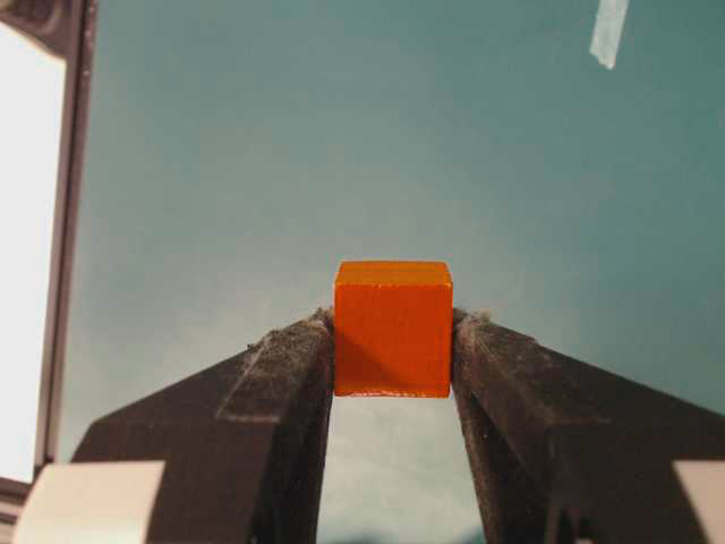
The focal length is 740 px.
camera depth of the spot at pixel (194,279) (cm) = 37.1
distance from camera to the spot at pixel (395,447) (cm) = 38.9
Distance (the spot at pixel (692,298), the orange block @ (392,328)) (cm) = 26.8
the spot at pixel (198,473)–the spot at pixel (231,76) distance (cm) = 29.5
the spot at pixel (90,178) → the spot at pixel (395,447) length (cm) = 20.6
